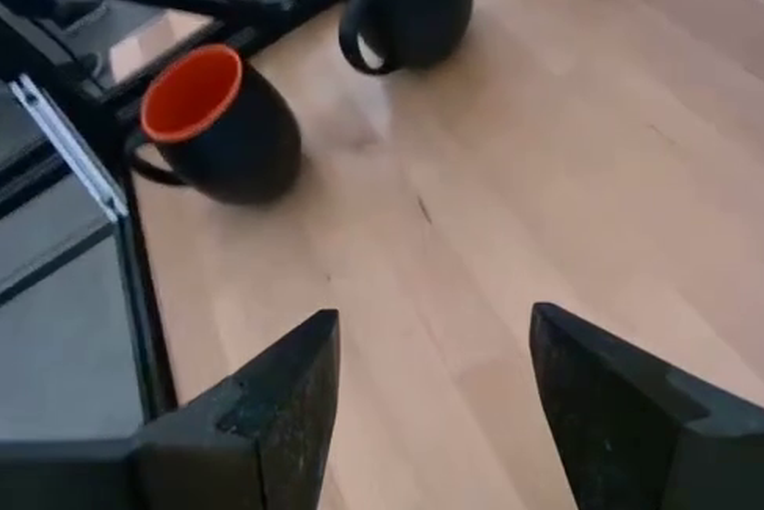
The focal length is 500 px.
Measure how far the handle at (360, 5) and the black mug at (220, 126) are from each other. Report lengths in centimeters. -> roughly 13.9 cm
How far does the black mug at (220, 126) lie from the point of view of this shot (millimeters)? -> It's roughly 347 mm from the lens.
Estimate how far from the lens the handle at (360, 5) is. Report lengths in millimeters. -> It's 376 mm away.
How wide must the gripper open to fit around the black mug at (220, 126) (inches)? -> That'd be about 4.8 in.
